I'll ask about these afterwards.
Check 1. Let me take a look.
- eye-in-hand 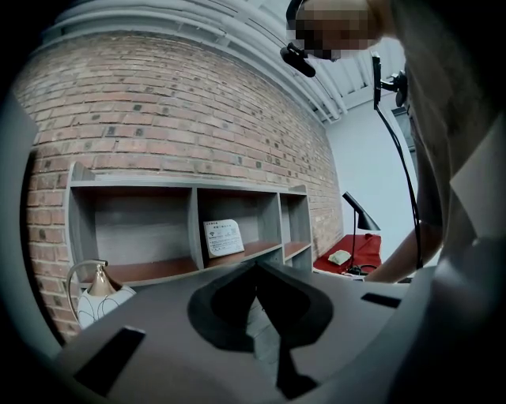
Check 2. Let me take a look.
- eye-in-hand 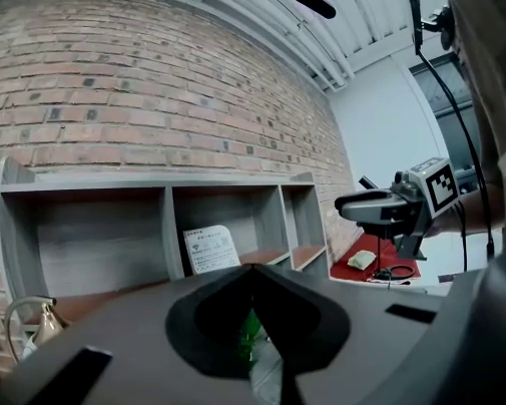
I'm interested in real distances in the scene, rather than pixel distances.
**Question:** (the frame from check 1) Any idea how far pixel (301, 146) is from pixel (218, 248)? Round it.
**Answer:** 107cm

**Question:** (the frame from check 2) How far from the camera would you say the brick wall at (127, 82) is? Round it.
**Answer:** 30cm

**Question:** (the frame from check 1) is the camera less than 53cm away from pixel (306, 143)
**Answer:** no

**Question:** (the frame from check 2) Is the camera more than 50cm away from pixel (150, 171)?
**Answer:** no

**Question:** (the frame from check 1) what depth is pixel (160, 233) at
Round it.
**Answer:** 31cm

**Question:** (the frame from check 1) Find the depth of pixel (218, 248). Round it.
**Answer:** 36cm

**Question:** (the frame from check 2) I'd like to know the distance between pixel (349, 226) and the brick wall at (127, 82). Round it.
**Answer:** 176cm

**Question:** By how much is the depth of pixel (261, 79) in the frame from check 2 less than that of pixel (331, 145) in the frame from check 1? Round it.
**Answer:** 101cm

